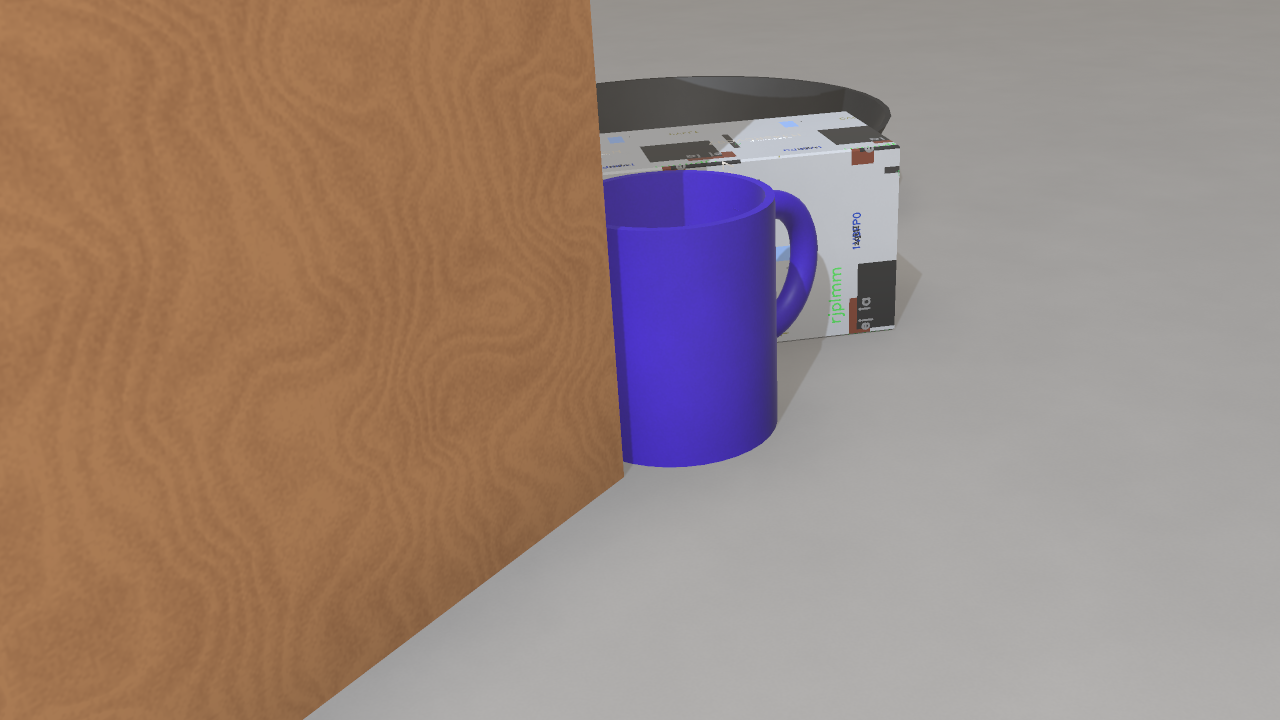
Which one is farther, camera-wise: the mug near (700, 310) or the spot at (446, 44)?
A: the spot at (446, 44) B: the mug near (700, 310)
B

Which one is farther, camera-wise: the spot at (421, 617) or the spot at (690, 216)?
A: the spot at (421, 617) B: the spot at (690, 216)
B

Which one is farther, camera-wise: the spot at (1192, 81) or the spot at (833, 342)?
A: the spot at (833, 342) B: the spot at (1192, 81)
B

